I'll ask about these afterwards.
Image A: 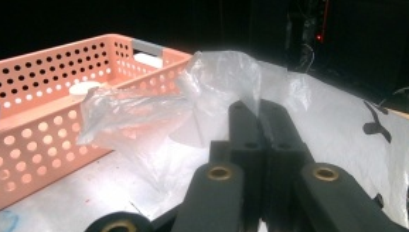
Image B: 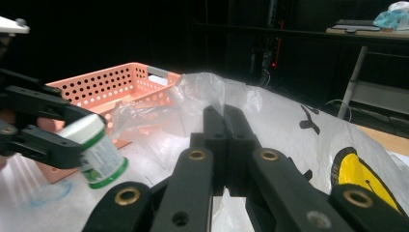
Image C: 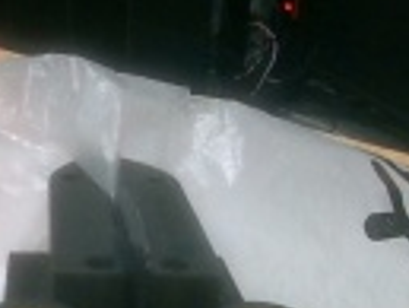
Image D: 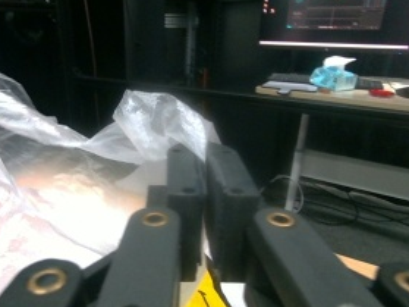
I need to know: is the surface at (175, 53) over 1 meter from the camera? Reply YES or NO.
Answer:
YES
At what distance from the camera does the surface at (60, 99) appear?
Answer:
1.474 meters
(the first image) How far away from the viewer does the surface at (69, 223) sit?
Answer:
0.291 meters
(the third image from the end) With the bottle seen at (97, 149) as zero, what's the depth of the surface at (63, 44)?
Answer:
0.776 meters
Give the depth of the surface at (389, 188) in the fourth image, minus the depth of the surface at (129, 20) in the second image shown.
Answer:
0.348 meters
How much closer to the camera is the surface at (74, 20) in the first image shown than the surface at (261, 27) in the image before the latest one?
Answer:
0.867 meters
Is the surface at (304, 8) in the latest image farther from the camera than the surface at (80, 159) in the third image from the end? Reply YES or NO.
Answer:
YES
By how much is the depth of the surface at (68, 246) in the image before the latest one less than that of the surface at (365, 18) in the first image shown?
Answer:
1.558 meters
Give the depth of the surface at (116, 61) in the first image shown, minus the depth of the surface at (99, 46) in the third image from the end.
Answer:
-0.538 meters
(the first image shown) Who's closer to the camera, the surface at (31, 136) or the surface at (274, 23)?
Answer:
the surface at (31, 136)
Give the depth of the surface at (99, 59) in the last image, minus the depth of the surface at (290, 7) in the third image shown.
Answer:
-0.577 meters
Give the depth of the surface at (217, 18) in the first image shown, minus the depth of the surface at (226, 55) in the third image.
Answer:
-0.465 meters
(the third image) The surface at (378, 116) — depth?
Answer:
1.967 meters
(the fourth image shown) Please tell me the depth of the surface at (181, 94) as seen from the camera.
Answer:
1.161 meters
